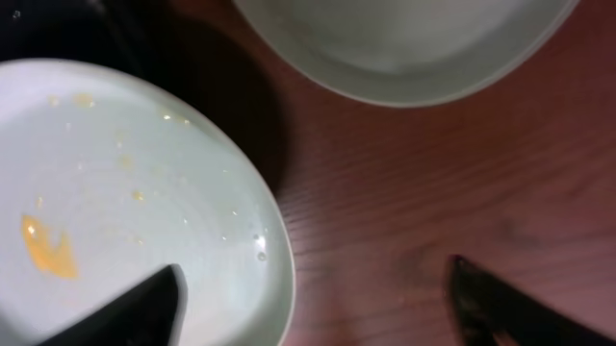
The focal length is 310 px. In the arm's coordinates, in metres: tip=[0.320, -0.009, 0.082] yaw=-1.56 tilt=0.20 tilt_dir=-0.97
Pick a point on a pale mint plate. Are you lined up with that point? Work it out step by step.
Pale mint plate: at (126, 173)
Where the gripper would land: (279, 181)
Offset right in the picture ≈ -0.080 m
Offset up in the picture ≈ 0.012 m
Picture right, in the arm's axes = (cos(yaw), sin(yaw)) = (cos(-1.56), sin(-1.56)) = (0.011, -1.000)
Picture up, in the arm's axes = (-sin(yaw), cos(yaw)) = (1.000, 0.011)
Move = offset right · picture right + offset up · picture up = -0.080 · (0.011, -1.000) + 0.012 · (1.000, 0.011) = (0.011, 0.080) m
New position = tip + move = (0.320, -0.009) + (0.011, 0.080) = (0.331, 0.071) m
Length of the move = √(0.011² + 0.080²) = 0.081 m
Lined up (within 0.02 m)? 0.081 ≥ 0.02, so no
